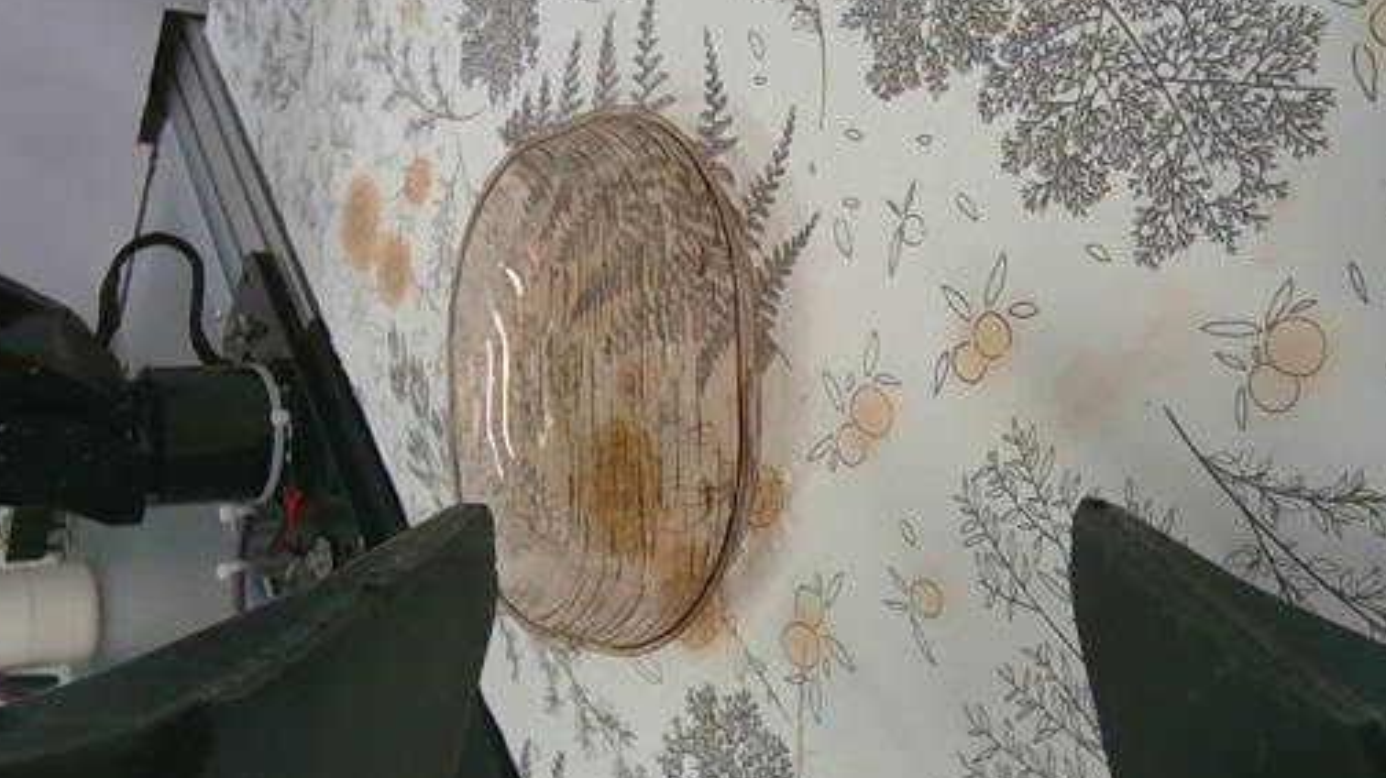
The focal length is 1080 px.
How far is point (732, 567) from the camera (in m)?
0.280
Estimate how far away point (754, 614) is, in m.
0.273
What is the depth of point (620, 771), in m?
0.316
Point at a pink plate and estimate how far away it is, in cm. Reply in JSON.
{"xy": [598, 375], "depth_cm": 32.4}
